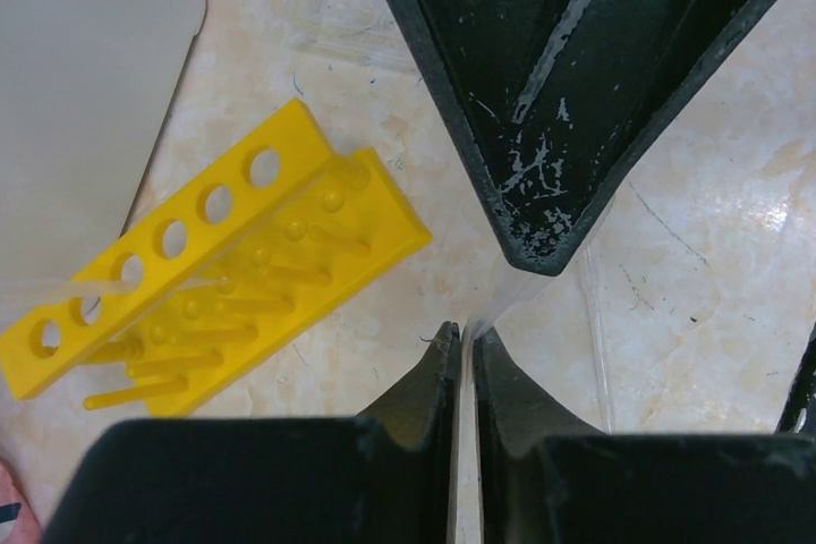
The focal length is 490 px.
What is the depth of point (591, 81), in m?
0.08
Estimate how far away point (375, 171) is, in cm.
32.0
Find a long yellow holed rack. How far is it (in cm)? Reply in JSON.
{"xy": [317, 229], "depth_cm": 31.6}
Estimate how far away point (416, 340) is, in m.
0.32
